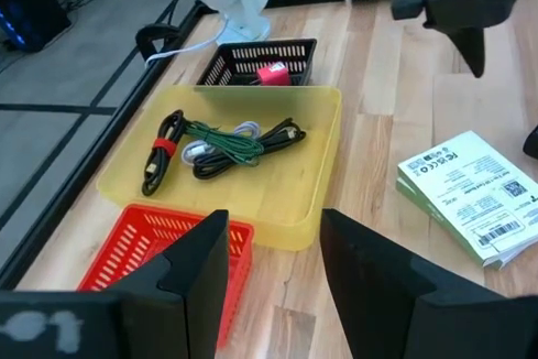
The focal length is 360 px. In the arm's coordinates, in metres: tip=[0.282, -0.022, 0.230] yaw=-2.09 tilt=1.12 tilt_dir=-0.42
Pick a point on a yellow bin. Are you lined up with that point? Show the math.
Yellow bin: at (254, 200)
Spot straight below the gripper: below the picture
Error right in the picture ≈ -0.052 m
Error up in the picture ≈ 0.195 m
Picture right, in the arm's axes = (cos(yaw), sin(yaw)) = (cos(-2.09), sin(-2.09)) = (-0.496, -0.868)
Picture up, in the arm's axes = (-sin(yaw), cos(yaw)) = (0.868, -0.496)
Move = error right × picture right + error up × picture up = -0.052 × (-0.496, -0.868) + 0.195 × (0.868, -0.496) = (0.195, -0.052) m
New position = tip + move = (0.282, -0.022) + (0.195, -0.052) = (0.477, -0.074) m
Distance to move = √(0.195² + (-0.052)²) = 0.202 m
Lined up (within 0.02 m)? 0.202 ≥ 0.02, so no
